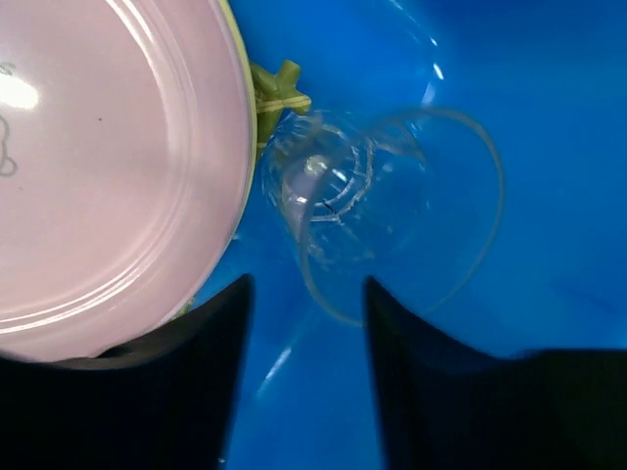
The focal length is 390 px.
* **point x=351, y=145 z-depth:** 21.0 centimetres
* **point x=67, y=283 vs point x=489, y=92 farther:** point x=489, y=92
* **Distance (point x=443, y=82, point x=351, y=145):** 6.5 centimetres
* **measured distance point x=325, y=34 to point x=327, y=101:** 3.2 centimetres
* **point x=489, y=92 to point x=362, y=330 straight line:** 14.2 centimetres
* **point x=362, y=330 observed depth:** 21.6 centimetres
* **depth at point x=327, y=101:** 20.4 centimetres
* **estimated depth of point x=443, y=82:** 21.7 centimetres
